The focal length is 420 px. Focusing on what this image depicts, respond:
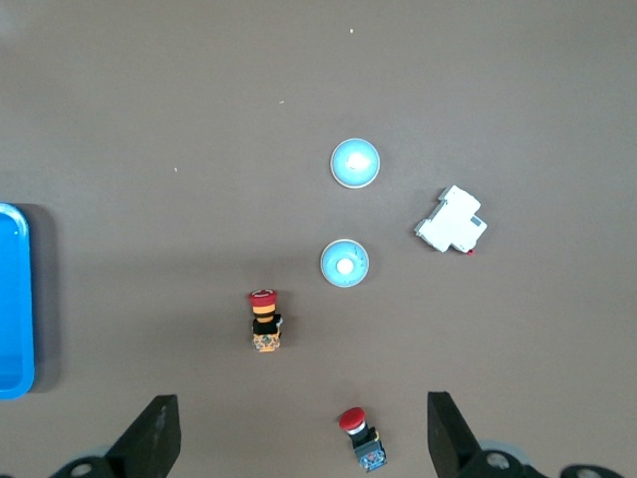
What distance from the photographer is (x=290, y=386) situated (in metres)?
0.584

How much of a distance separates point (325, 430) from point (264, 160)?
1.252ft

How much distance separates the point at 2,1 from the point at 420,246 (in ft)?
2.074

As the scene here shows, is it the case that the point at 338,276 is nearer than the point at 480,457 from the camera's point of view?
No

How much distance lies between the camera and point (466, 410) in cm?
57.5

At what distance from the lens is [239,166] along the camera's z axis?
56.7 cm

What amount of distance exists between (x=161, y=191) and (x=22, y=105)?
21.7 cm

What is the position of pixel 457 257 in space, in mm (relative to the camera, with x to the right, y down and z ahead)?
(187, 24, 561)

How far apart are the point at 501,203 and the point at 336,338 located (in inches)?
11.26

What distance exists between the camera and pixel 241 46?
556mm

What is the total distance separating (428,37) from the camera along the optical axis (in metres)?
0.544

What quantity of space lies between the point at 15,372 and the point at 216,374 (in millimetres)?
282

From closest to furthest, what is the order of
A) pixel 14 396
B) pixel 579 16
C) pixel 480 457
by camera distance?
pixel 480 457
pixel 579 16
pixel 14 396

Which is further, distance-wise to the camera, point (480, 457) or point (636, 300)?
point (636, 300)

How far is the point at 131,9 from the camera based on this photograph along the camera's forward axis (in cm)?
55.9

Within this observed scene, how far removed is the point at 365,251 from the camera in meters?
0.565

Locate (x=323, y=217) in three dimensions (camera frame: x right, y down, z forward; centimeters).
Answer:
(0.7, -2.8, 56.6)

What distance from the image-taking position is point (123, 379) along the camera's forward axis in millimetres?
593

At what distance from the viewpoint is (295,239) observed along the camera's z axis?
570 mm

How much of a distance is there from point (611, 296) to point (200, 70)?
2.059ft

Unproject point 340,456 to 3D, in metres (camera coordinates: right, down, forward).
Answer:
(0.032, 0.308, 0.587)

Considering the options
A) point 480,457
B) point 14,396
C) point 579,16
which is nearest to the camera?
point 480,457
